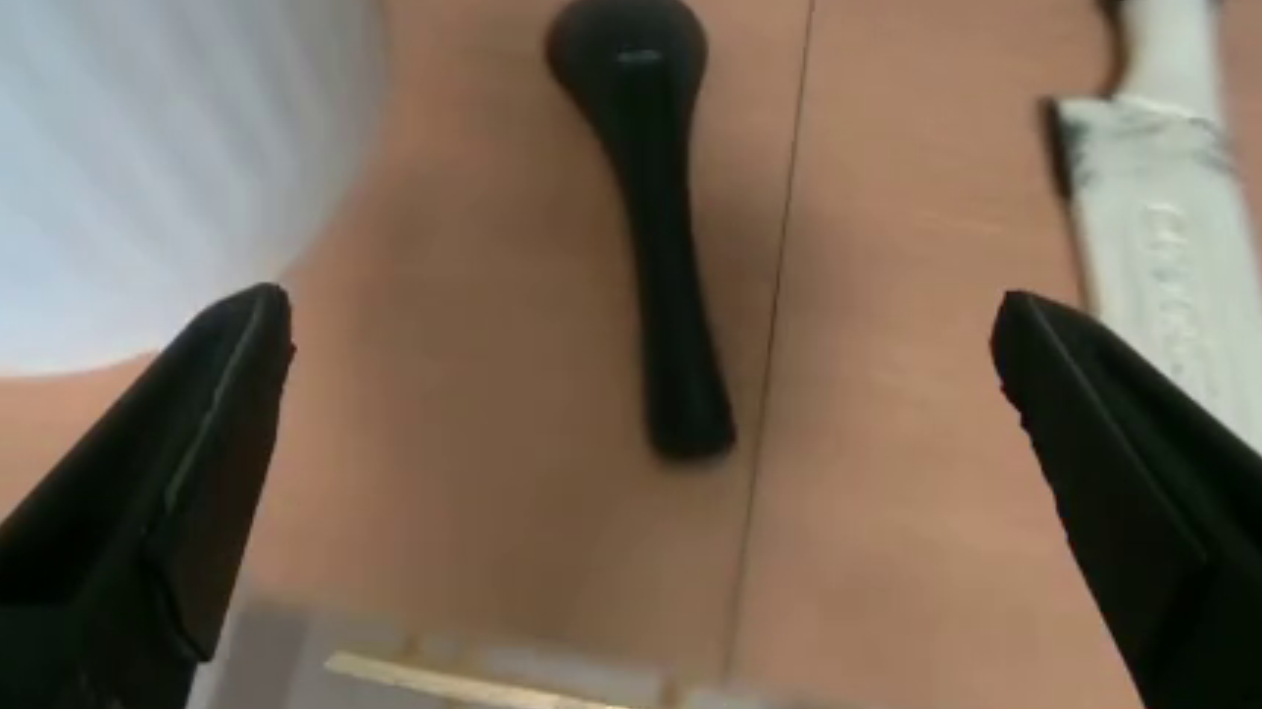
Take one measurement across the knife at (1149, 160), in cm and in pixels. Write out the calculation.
True size ≈ 4.9 cm
Opposite edges: (1057, 178), (1227, 145)
Apparent size = √((1227 − 1057)² + (178 − 145)²) = 173 px
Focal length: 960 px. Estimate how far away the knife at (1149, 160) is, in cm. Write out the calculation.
Depth = focal length × true size / apparent size = 960 × 4.9 / 173 = 27.2 cm
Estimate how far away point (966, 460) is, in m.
0.230
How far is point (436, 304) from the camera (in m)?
0.245
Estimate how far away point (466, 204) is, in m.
0.257
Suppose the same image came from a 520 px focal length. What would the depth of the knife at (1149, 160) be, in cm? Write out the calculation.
Depth = focal length × true size / apparent size = 520 × 4.9 / 173 = 14.7 cm
